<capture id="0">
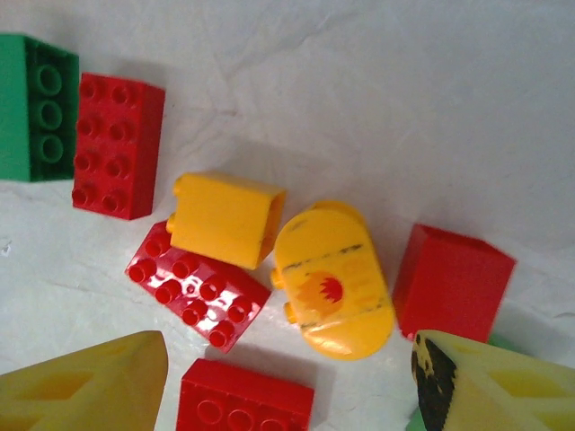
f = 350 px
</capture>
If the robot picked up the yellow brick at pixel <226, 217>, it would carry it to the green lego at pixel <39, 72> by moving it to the left in the frame.
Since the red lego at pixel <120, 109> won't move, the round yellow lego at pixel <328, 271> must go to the left in the image to meet it.
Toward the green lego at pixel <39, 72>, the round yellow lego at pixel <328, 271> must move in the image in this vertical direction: up.
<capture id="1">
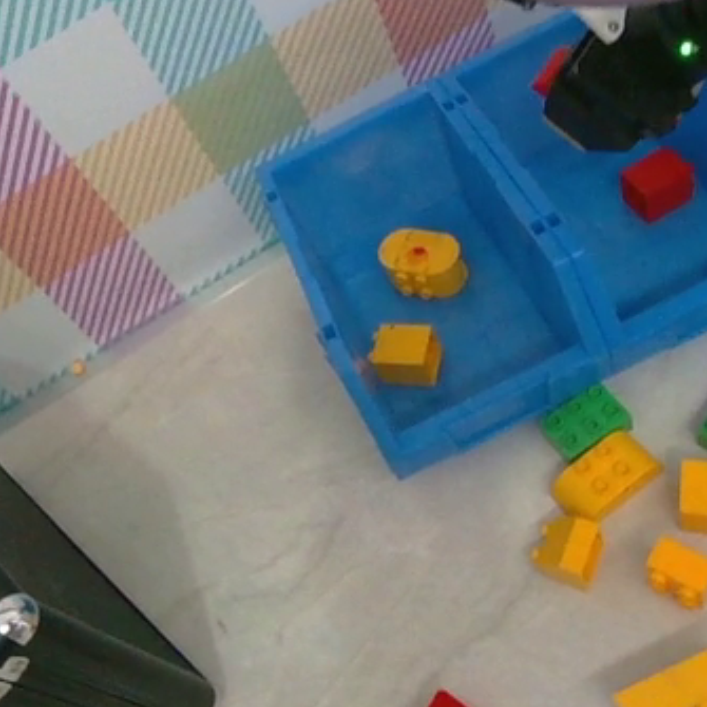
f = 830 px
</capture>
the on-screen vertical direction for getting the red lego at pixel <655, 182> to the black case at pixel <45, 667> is down
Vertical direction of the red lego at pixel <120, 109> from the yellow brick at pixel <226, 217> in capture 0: up
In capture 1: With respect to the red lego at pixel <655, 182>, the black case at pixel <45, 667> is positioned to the left in the frame.
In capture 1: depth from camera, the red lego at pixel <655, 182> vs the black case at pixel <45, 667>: farther
